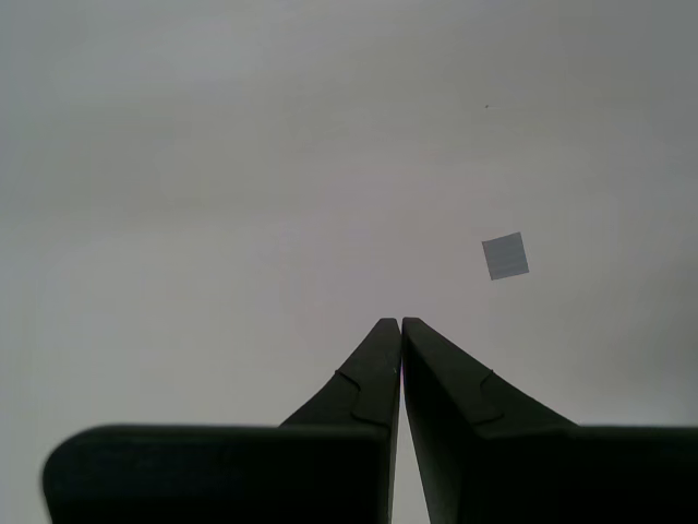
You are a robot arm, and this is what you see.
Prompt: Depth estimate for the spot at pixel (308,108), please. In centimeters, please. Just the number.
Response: 25.2

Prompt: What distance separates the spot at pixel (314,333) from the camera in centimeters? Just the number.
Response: 24.4

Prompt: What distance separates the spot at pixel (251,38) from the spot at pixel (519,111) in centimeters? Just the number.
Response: 16.5

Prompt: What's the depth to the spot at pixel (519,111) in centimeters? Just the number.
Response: 24.9

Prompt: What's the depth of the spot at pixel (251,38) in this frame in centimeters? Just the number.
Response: 25.5

